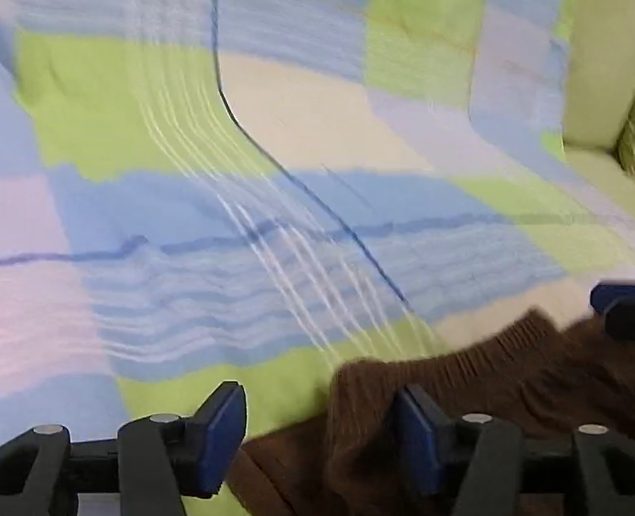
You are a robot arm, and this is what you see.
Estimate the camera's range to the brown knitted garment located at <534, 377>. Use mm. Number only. 209
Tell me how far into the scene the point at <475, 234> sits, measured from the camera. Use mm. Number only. 366
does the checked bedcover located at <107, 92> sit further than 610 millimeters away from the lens no
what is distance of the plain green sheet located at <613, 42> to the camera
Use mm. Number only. 788
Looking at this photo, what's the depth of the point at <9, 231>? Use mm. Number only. 214
